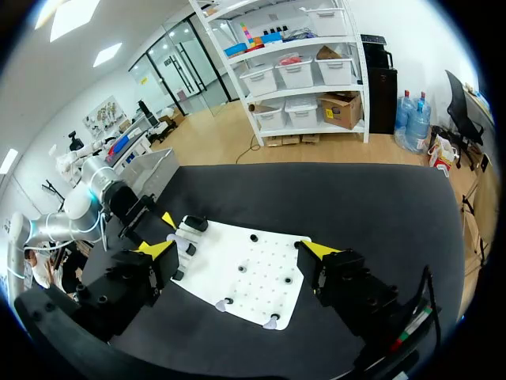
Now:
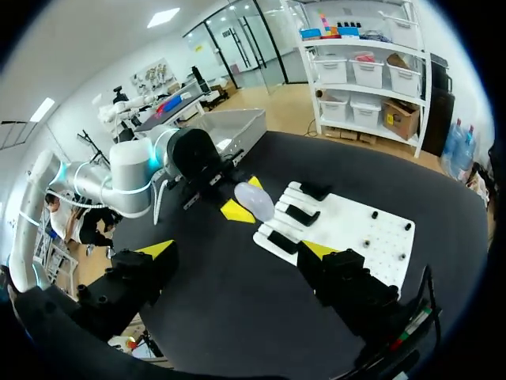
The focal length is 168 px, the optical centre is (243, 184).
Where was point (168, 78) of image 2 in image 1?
[118, 116]
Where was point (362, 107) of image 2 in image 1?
[297, 109]
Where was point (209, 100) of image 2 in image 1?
[158, 132]
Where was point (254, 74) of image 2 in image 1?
[198, 98]
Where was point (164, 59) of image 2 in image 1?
[112, 97]
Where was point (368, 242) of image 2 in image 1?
[242, 267]
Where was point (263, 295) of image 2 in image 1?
[168, 314]
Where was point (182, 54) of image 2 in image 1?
[129, 88]
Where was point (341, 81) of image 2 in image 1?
[271, 90]
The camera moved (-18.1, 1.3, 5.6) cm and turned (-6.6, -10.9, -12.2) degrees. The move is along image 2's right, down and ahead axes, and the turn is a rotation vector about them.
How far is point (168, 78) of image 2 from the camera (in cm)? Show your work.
Same point in image 1: (118, 116)
Lens distortion: too large to triangulate
Estimated depth ≈ 341.7 cm
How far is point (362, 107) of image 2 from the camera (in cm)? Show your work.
Same point in image 1: (297, 109)
Lens distortion: too large to triangulate
Estimated depth ≈ 109.1 cm
